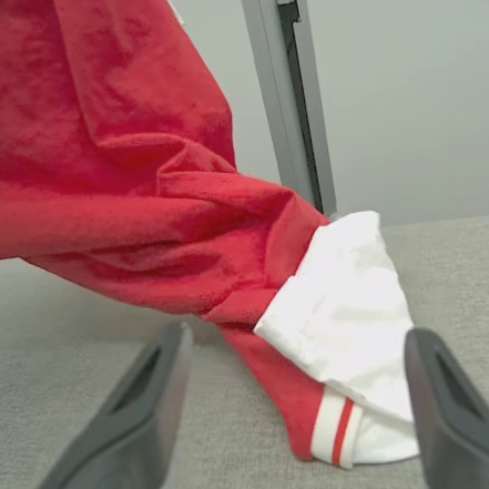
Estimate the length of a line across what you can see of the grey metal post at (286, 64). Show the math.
Physical size ≈ 6.7 cm
Endpoints: (256, 70), (315, 60)
Size in pixels = √((315 - 256)² + (70 - 60)²) = 60 px
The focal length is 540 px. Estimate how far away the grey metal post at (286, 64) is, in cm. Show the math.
Depth = focal length · physical size / size in pixels = 540 · 6.7 / 60 = 60.3 cm
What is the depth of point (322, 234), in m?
0.263
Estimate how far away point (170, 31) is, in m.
0.264
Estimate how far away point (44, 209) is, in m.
0.256
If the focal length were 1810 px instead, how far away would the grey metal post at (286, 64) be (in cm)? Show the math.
Depth = focal length · physical size / size in pixels = 1810 · 6.7 / 60 = 202.1 cm
